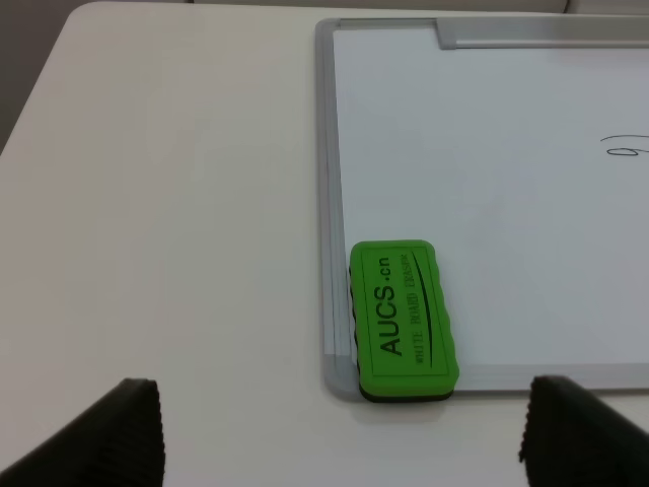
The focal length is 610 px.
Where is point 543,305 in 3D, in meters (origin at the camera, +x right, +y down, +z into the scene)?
(0.128, 0.035, 0.372)

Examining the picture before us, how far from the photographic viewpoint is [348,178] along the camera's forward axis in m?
0.43

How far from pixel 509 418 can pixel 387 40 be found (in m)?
0.34

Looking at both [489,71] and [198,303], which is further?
[489,71]

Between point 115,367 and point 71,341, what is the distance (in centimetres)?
3.2

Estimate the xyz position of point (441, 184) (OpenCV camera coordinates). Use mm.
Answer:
(78, -44, 431)

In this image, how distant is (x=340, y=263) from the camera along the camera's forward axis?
376mm

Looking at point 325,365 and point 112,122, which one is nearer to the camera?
point 325,365

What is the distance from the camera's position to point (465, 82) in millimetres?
505

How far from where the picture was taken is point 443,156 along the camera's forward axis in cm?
44.8

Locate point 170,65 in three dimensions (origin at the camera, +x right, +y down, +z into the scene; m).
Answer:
(-0.128, -0.146, 0.496)

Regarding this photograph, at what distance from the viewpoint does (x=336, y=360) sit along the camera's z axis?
33.0 cm

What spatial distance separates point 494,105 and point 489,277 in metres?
0.17

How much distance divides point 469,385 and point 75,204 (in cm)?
27.3

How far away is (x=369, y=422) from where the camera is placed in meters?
0.32

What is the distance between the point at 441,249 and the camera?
1.286ft

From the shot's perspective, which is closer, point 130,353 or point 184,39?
point 130,353

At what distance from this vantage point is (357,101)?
486mm

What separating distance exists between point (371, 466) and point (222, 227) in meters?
0.18

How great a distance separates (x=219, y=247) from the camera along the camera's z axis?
0.39 metres
